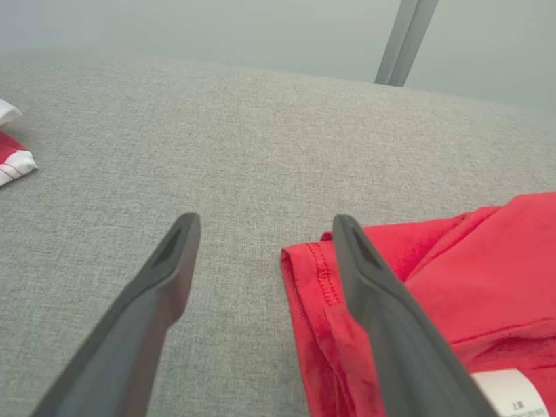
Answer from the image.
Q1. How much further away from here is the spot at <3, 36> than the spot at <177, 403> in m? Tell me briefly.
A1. The spot at <3, 36> is 0.485 meters farther back.

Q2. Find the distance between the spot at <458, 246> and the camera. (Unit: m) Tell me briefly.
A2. Close to 0.186 meters.

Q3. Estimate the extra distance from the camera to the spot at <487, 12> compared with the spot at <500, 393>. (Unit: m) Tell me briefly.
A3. By about 0.502 meters.

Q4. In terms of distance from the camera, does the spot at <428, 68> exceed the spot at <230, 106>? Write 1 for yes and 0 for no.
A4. 1

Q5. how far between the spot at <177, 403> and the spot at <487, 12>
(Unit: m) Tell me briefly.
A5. My estimate is 0.818 meters.

